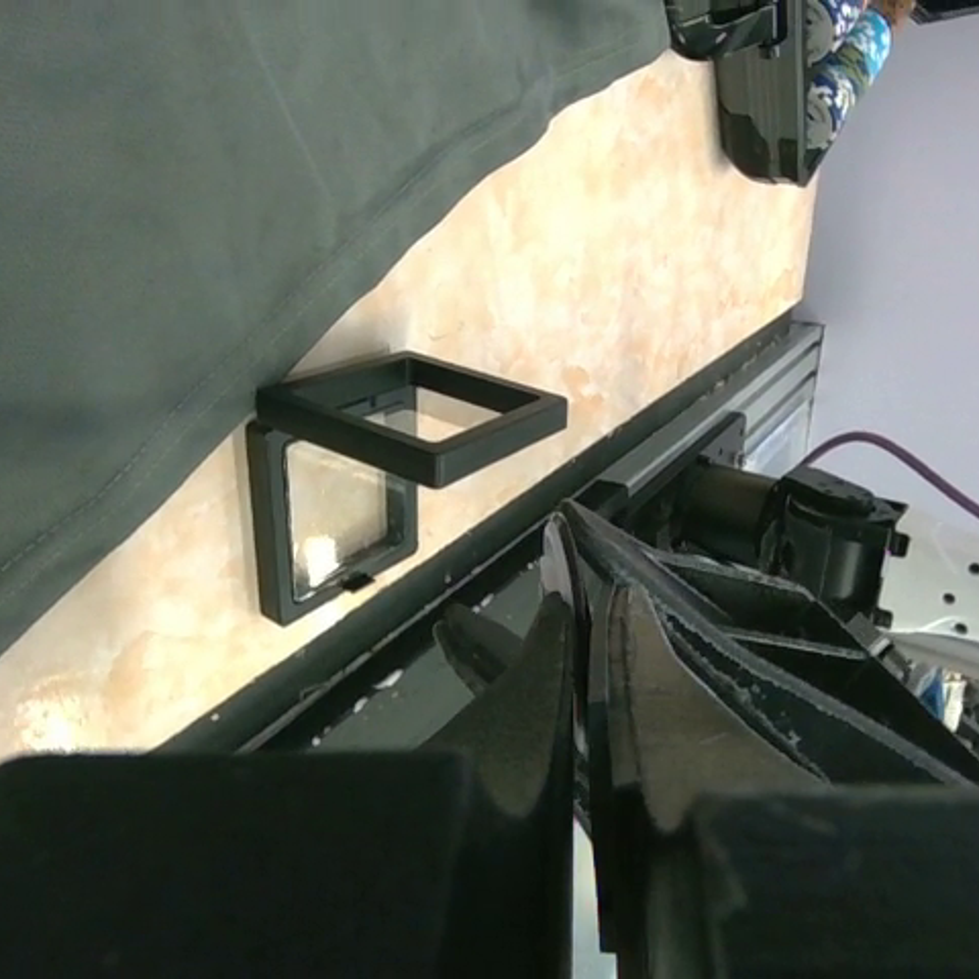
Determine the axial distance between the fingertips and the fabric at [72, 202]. around 10 cm
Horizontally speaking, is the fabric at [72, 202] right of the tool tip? no
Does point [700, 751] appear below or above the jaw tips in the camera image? below
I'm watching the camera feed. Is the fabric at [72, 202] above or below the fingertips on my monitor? above
